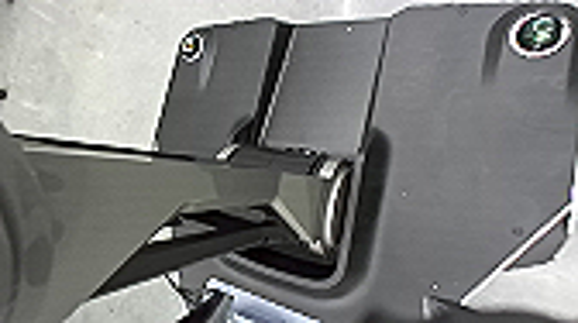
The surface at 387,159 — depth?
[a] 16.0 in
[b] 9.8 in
a
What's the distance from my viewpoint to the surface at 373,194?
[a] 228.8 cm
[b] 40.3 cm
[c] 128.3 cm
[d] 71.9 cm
b
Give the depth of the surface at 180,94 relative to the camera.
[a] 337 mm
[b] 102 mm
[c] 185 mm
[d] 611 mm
d
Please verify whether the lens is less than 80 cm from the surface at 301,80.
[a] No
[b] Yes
b
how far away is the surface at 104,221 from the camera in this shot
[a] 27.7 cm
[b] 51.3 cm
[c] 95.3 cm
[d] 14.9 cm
d
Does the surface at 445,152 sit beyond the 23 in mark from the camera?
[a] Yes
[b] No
b
